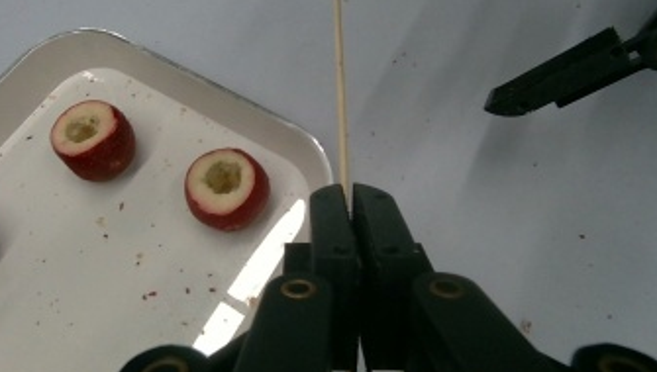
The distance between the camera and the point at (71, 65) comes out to nineteen centimetres.
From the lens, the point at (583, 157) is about eighteen centimetres away.
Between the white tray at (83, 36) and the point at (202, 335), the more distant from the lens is the white tray at (83, 36).
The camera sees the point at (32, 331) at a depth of fifteen centimetres.
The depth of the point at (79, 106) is sixteen centimetres.
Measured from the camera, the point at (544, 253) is sixteen centimetres away.
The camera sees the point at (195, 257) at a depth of sixteen centimetres.
